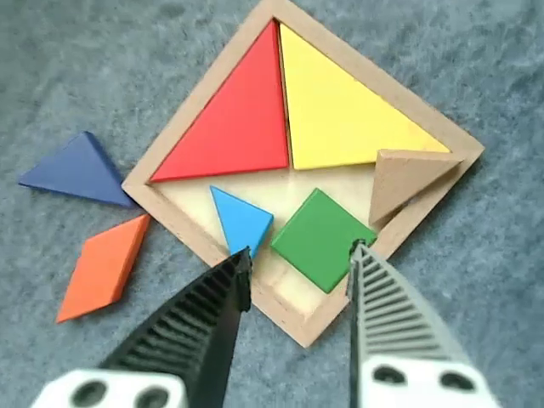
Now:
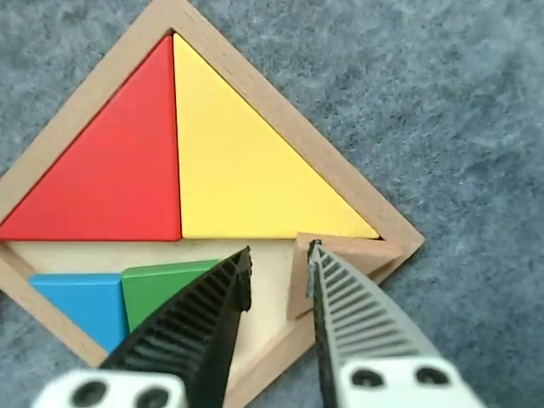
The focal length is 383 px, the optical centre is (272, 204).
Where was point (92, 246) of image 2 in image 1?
[220, 184]
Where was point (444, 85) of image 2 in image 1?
[481, 25]
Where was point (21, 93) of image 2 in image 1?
[168, 79]
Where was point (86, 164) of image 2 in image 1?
[217, 118]
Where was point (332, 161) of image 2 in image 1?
[400, 92]
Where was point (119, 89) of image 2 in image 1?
[238, 63]
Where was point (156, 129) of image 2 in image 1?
[266, 86]
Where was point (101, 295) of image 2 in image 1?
[230, 216]
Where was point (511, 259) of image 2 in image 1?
out of view
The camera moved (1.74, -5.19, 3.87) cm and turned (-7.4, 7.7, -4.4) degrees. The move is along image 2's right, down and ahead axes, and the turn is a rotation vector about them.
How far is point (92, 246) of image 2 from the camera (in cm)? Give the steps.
Match in image 1: (220, 184)
Lens distortion: small
With the camera's turn undone = (220, 184) rotated by (7.4, -7.7, 4.4) degrees = (169, 126)
Parallax in y = 126 - 246 = -120 px
Pixels from centre = 126 - 204 = -78 px
Depth = (focal length * move down - pixels from centre * move ahead) / parallax = (383 * (-5.19) - (-78) * 3.87) / (-120) = (-1987.77 - (-301.86)) / (-120) = -1685.91 / (-120) = 14.0 cm
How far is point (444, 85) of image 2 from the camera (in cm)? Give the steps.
Match in image 1: (481, 25)
Lens distortion: small
With the camera's turn undone = (481, 25) rotated by (7.4, -7.7, 4.4) degrees = (444, -10)
Parallax in y = -10 - 85 = -95 px
Pixels from centre = -10 - 204 = -214 px
Depth = (focal length * move down - pixels from centre * move ahead) / parallax = (383 * (-5.19) - (-214) * 3.87) / (-95) = (-1987.77 - (-828.18)) / (-95) = -1159.59 / (-95) = 12.2 cm
